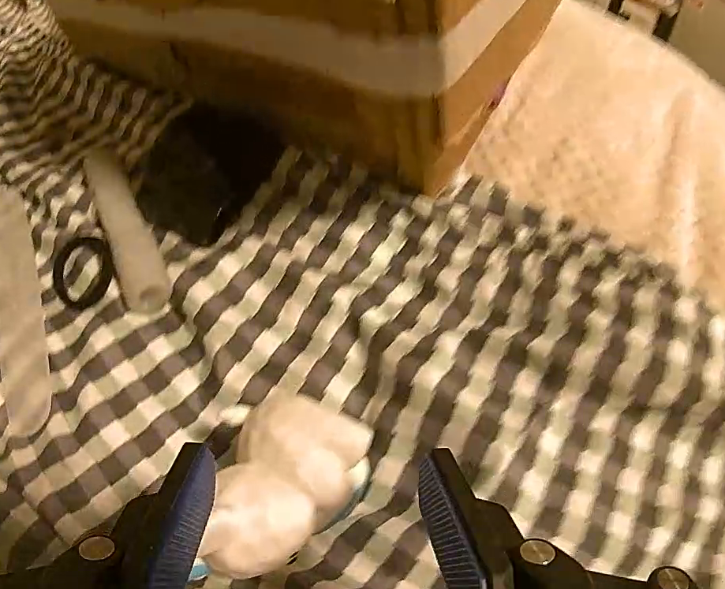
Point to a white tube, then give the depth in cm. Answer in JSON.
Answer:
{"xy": [125, 232], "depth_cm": 21.1}

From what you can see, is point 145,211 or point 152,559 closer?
point 152,559

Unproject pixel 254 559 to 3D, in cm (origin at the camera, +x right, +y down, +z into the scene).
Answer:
(-3.0, 7.5, 12.0)

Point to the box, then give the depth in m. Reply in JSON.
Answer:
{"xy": [319, 23], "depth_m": 0.153}

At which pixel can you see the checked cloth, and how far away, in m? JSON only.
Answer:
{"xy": [476, 315], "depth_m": 0.213}

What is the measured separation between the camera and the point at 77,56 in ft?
0.932

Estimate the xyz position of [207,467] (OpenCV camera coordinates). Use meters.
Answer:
(-0.036, 0.040, 0.105)

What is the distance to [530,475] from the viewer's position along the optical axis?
16.0 cm

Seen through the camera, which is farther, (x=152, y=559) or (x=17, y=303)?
(x=17, y=303)

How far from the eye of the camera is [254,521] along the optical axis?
12.3 centimetres

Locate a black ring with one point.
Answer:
(82, 271)

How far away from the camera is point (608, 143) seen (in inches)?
9.84

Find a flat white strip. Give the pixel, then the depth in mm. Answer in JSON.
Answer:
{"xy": [19, 307], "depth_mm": 184}

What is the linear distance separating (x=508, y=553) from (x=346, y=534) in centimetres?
9.6

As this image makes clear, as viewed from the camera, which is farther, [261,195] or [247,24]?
[261,195]

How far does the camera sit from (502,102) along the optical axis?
27.7 cm

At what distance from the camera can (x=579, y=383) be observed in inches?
6.99

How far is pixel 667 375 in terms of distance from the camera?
0.531 feet

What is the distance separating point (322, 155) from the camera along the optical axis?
25.9 cm

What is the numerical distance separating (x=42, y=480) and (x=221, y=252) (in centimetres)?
13.0

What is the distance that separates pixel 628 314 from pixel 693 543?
0.096 meters

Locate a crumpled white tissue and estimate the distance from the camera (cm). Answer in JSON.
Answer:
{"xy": [287, 480], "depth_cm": 13.5}

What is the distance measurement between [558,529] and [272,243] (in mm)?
182
